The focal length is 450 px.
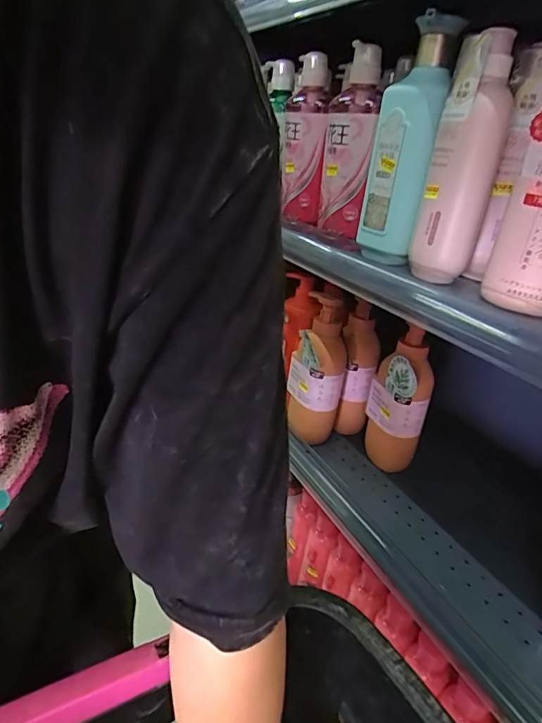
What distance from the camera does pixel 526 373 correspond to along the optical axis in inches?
14.28

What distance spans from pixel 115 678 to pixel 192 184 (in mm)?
342

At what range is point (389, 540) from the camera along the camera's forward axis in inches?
23.28

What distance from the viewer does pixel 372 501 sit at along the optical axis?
2.155 ft

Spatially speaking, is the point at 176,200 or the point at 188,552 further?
the point at 188,552

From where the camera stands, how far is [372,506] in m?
0.649

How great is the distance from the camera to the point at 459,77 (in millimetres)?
396

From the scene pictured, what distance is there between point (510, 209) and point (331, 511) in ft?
1.504

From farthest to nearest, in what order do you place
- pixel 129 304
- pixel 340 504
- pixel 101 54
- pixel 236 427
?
pixel 340 504, pixel 236 427, pixel 129 304, pixel 101 54

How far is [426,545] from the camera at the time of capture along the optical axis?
587 mm

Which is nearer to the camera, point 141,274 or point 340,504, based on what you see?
point 141,274

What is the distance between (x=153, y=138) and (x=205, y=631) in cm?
24.7

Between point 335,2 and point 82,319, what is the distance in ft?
1.702

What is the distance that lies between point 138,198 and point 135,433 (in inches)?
4.49

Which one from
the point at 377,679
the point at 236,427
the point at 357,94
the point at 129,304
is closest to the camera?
the point at 129,304

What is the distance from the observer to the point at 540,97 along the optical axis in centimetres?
39.5

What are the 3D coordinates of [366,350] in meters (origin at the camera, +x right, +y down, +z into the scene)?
(0.150, -0.017, 0.712)

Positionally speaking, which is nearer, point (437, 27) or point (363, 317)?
point (437, 27)

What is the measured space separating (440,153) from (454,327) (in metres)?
0.167

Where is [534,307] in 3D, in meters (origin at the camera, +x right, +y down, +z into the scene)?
(0.225, -0.046, 0.385)

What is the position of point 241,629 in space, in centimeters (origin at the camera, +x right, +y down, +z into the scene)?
(-1.6, 14.7, 24.7)

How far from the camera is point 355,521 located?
63.6 centimetres

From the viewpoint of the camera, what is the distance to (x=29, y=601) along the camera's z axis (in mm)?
362
